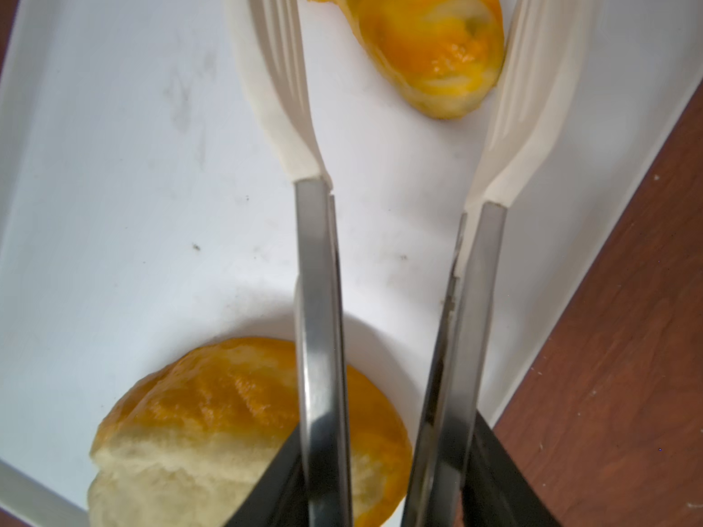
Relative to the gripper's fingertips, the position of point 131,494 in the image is lower.
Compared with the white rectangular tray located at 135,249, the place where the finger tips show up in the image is lower.
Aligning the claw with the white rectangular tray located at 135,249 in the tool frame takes 0.128 m left and 0.022 m up.
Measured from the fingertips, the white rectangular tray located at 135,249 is 0.147 m away.
